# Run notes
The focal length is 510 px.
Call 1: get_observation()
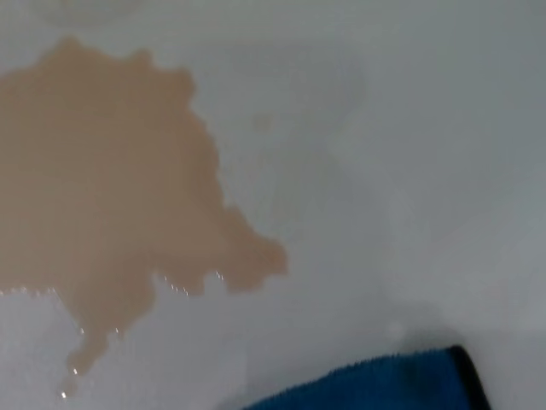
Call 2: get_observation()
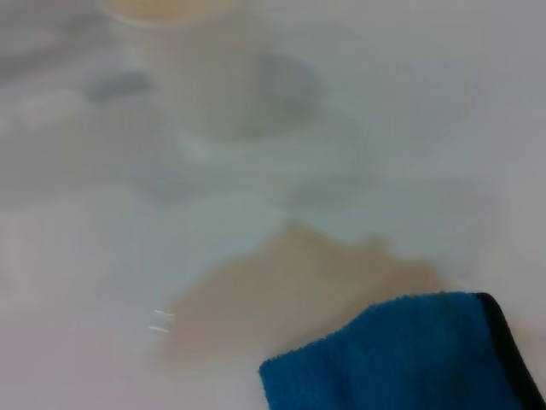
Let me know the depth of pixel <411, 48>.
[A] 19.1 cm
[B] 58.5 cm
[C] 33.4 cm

[C]

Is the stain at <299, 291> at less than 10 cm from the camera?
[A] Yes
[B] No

[B]

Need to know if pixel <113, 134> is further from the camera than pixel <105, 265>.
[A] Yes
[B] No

[A]

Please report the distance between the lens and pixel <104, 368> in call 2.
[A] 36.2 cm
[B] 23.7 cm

[B]

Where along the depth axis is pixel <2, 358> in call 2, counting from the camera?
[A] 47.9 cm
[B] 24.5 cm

[B]

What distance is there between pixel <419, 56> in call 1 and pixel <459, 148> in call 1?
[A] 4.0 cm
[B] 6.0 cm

[B]

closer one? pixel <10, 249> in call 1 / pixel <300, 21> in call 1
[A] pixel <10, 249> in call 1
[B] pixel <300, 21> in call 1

[A]

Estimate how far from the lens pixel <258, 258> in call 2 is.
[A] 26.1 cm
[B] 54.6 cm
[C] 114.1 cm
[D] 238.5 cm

[A]

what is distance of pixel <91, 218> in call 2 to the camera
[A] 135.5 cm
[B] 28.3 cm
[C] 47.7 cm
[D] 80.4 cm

[B]

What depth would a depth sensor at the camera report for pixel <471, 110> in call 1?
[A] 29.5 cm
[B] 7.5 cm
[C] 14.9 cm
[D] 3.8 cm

[A]

